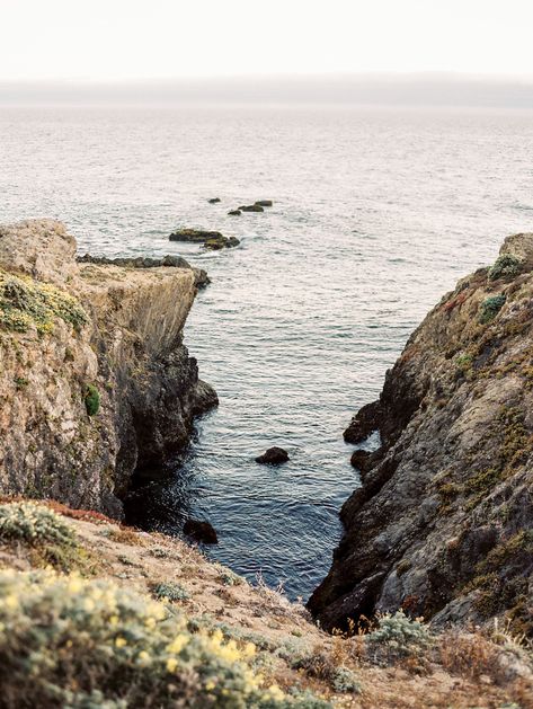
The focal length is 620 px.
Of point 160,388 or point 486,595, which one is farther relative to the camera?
point 160,388

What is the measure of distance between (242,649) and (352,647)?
12.8ft

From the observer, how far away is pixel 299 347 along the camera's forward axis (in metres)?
68.4

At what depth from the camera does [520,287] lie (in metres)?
39.9

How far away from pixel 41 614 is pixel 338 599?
25895 mm

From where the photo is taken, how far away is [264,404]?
57406mm

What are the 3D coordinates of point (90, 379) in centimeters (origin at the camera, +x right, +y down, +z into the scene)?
(-1055, 149, 3744)

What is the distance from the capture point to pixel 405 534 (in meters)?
30.8

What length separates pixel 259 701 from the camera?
10328 millimetres

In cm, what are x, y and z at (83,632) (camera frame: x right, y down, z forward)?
(-246, 376, 842)

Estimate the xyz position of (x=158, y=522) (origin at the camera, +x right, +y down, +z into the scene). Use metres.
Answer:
(-7.42, 11.51, 42.78)

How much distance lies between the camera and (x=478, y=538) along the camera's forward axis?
24.6 meters

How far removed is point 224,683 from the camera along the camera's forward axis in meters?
9.55

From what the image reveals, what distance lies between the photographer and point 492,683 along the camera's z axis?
46.8 feet

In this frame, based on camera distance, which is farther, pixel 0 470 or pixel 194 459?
pixel 194 459

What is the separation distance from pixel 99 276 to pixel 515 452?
1421 inches

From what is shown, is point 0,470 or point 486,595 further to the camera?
point 0,470

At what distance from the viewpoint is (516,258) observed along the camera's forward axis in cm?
4488

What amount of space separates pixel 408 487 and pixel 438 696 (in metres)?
20.4

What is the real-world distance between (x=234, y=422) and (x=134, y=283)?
14.8 meters

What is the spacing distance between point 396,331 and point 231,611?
55.9m

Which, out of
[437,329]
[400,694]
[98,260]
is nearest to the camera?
[400,694]

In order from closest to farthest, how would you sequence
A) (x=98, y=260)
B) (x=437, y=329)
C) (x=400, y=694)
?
(x=400, y=694) < (x=437, y=329) < (x=98, y=260)
